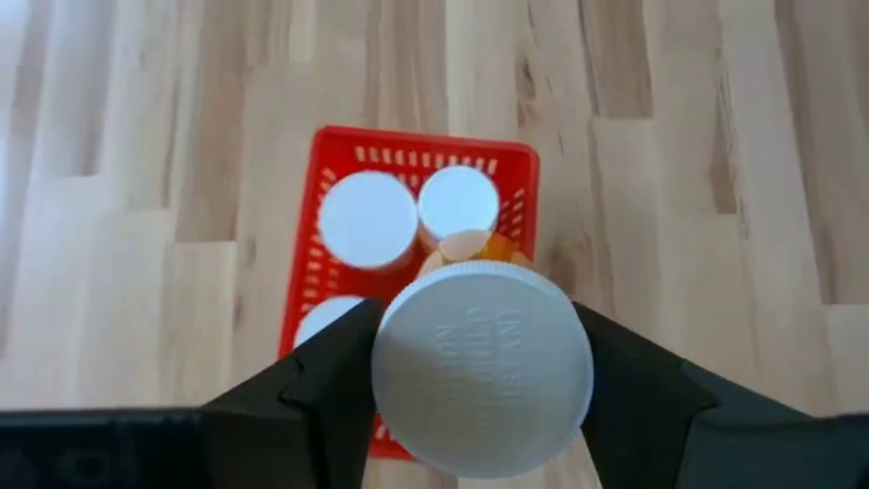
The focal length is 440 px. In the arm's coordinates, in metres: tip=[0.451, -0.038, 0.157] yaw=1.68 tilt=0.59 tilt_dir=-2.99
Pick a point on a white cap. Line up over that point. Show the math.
White cap: pixel (482, 367)
Where the gripper would land: (478, 325)
Offset right in the picture ≈ -0.001 m
Offset up in the picture ≈ -0.010 m
Picture right, in the arm's axes = (cos(yaw), sin(yaw)) = (cos(1.68), sin(1.68)) = (-0.109, 0.994)
Picture up, in the arm's axes = (-sin(yaw), cos(yaw)) = (-0.994, -0.109)
Move = offset right * picture right + offset up * picture up = -0.001 * (-0.109, 0.994) + (-0.010) * (-0.994, -0.109) = (0.010, 0.000) m
New position = tip + move = (0.451, -0.038) + (0.010, 0.000) = (0.461, -0.038) m
Distance to move = sqrt(0.010^2 + 0.000^2) = 0.010 m
Already lined up (within 0.02 m)? 0.010 < 0.02, so yes
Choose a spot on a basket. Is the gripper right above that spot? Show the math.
Basket: pixel (520, 160)
Where the gripper would land: (478, 325)
Offset right in the picture ≈ 0.028 m
Offset up in the picture ≈ 0.088 m
Picture right, in the arm's axes = (cos(yaw), sin(yaw)) = (cos(1.68), sin(1.68)) = (-0.109, 0.994)
Picture up, in the arm's axes = (-sin(yaw), cos(yaw)) = (-0.994, -0.109)
Move = offset right * picture right + offset up * picture up = 0.028 * (-0.109, 0.994) + 0.088 * (-0.994, -0.109) = (-0.091, 0.018) m
New position = tip + move = (0.451, -0.038) + (-0.091, 0.018) = (0.360, -0.020) m
Distance to move = sqrt((-0.091)^2 + 0.018^2) = 0.093 m
Lined up (within 0.02 m)? 0.093 >= 0.02, so no
